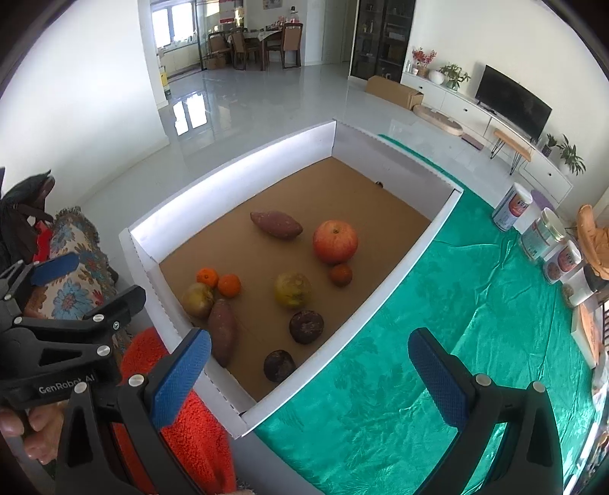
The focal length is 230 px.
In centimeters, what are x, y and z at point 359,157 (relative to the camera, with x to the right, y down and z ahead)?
(11.0, -22.3, 46.0)

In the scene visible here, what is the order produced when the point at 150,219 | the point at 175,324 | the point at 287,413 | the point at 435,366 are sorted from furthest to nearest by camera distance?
the point at 150,219 > the point at 287,413 > the point at 175,324 > the point at 435,366

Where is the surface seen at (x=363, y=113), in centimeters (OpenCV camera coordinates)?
(53.7, -143.1, 188.7)

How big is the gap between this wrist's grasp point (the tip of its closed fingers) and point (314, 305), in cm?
19.8

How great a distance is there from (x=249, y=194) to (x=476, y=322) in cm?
47.4

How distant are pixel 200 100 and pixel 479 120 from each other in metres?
3.205

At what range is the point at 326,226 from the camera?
1.104ft

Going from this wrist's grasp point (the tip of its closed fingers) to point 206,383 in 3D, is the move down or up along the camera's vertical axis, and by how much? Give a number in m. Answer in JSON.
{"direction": "down", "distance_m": 0.073}

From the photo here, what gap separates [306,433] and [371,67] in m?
3.517

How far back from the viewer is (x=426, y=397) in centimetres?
25.9

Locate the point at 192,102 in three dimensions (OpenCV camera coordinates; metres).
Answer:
(-1.409, -1.949, 2.113)

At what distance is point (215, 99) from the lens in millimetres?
2099

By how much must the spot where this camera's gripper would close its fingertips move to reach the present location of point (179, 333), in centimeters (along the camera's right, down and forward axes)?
(-13.1, 3.5, 7.6)

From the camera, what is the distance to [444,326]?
1.036ft

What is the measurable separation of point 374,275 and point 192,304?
26.7 cm

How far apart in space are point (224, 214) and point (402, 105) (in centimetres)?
264.5

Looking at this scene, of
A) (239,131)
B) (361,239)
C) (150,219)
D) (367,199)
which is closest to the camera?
(150,219)

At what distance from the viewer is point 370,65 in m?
2.210

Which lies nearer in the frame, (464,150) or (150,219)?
(150,219)

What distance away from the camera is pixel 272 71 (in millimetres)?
2801

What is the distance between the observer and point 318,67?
9.932ft

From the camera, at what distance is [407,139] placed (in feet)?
5.450

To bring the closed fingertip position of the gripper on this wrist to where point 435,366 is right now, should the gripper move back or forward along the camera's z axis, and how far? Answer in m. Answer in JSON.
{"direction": "back", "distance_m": 0.052}

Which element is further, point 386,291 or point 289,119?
point 289,119

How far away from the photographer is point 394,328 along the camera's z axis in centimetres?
31.5

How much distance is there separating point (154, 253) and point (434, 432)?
51.0 centimetres

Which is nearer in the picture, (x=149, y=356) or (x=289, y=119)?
(x=149, y=356)
